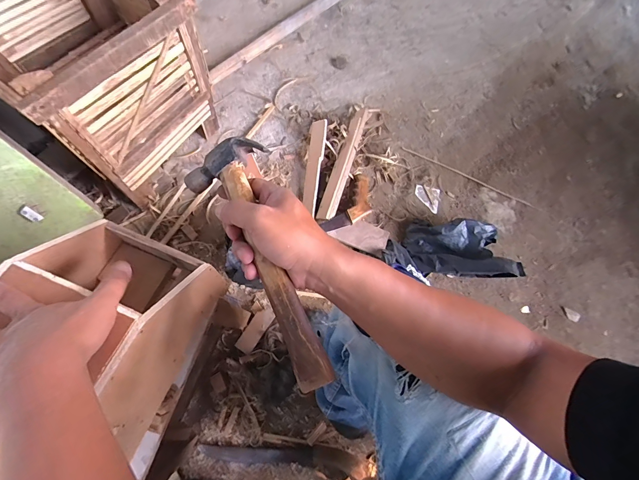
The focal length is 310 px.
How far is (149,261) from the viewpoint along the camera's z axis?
1.508ft

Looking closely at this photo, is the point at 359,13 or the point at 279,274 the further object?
the point at 359,13

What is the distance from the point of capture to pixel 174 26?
1.870 ft

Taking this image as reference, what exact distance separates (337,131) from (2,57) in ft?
2.54

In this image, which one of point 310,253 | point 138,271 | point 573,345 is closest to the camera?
point 310,253

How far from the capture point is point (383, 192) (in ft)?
2.92

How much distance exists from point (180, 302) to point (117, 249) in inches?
6.70

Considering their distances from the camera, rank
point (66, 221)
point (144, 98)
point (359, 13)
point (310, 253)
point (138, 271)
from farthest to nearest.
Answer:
1. point (359, 13)
2. point (66, 221)
3. point (144, 98)
4. point (138, 271)
5. point (310, 253)

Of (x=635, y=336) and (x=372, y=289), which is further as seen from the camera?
(x=635, y=336)

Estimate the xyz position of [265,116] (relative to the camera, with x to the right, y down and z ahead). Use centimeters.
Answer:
(-16.3, -37.1, 93.0)

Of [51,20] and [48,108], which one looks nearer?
[48,108]

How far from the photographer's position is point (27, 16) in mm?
677

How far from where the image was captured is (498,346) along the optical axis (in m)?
0.27

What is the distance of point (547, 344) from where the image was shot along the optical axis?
10.89 inches

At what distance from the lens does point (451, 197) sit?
902 millimetres

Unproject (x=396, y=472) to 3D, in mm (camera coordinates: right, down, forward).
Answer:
(83, 252, 336)

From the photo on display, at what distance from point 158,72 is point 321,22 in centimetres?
66.1

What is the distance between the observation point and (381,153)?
2.956 feet

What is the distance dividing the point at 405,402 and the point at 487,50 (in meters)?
1.18

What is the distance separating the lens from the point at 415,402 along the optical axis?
33.1 centimetres

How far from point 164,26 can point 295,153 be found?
1.399ft

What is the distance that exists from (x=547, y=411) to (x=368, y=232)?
61.0 cm

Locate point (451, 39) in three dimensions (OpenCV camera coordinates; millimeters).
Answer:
(439, -668, 1029)
